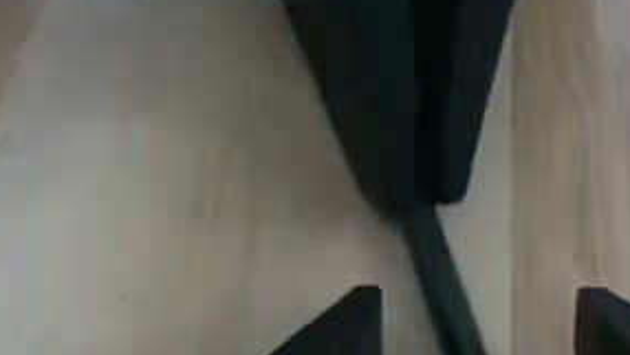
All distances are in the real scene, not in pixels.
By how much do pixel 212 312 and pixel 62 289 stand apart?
0.85 inches

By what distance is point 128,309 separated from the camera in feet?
0.362

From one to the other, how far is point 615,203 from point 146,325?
90mm

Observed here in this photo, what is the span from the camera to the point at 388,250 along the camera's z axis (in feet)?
0.402

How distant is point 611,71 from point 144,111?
9.9 centimetres

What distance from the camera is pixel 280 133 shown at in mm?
130

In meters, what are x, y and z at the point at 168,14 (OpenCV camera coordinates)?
(-0.026, -0.030, 0.138)

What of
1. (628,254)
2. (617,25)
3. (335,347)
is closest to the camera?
(335,347)

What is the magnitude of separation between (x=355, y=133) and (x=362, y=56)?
0.043 ft

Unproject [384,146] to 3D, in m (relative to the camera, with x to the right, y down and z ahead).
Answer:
(0.011, -0.004, 0.105)

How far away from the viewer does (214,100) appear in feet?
0.430

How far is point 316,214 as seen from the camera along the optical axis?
0.123m

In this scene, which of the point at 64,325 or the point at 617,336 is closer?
the point at 617,336

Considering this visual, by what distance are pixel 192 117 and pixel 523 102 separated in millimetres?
66

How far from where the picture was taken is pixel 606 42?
0.158 m

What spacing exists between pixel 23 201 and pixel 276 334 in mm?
43

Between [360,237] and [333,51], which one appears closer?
[333,51]

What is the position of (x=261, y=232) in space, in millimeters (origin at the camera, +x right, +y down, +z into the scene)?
(-8, 9, 120)

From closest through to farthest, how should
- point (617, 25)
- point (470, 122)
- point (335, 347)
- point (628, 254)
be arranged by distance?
point (335, 347) < point (470, 122) < point (628, 254) < point (617, 25)

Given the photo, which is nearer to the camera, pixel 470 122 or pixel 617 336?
pixel 617 336

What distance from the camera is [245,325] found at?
11.2 centimetres

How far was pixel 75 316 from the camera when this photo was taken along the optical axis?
10.9 centimetres

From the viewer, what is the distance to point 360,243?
0.122 meters
